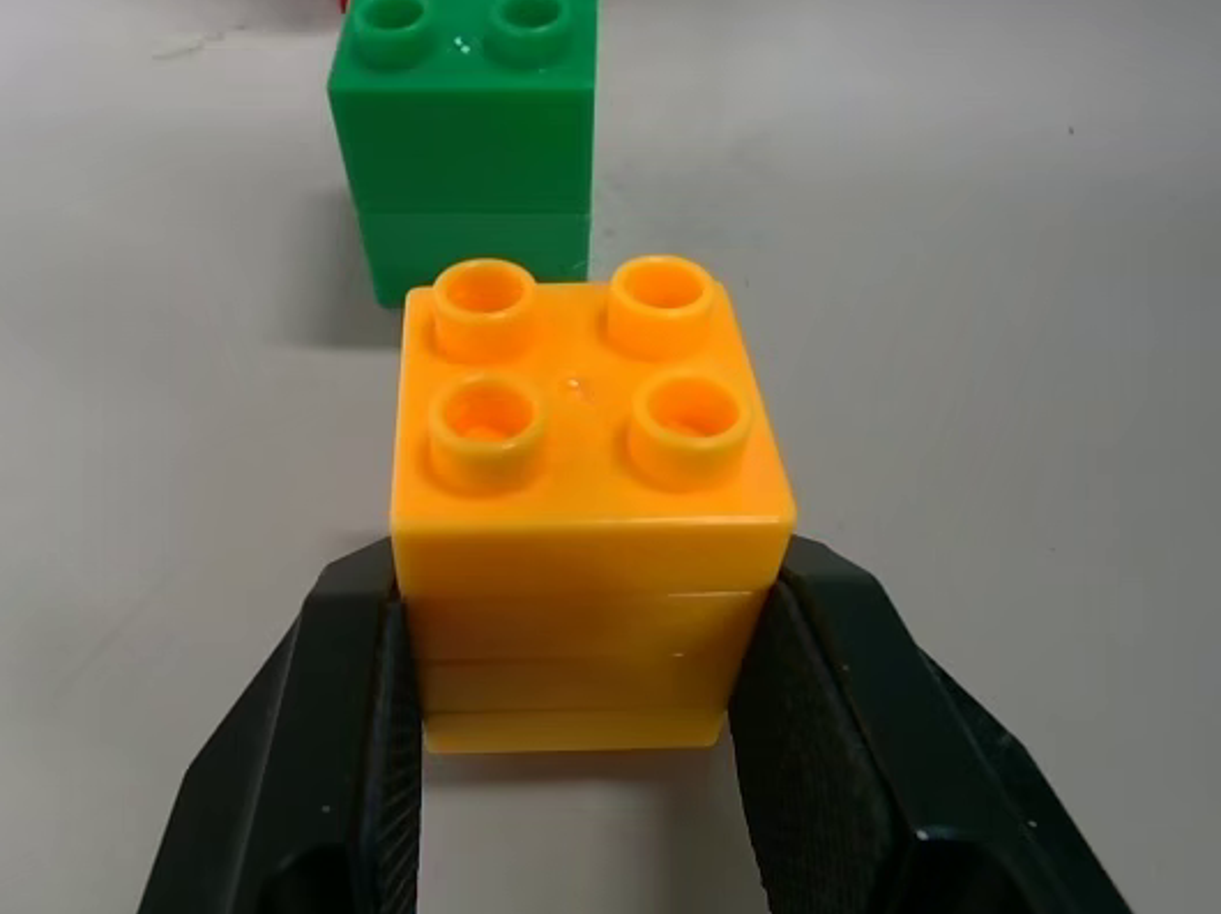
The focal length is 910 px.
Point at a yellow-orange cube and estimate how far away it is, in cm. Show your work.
Position in the image: (588, 514)
Opposite edges: (389, 510), (792, 500)
Size in pixels = sqrt((792 - 389)**2 + (510 - 500)**2) = 403 px
Physical size ~ 3.3 cm
Depth = focal length * physical size / size in pixels = 910 * 3.3 / 403 = 7.5 cm
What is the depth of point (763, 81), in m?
0.16
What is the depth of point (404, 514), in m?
0.07
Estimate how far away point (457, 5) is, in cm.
11.3
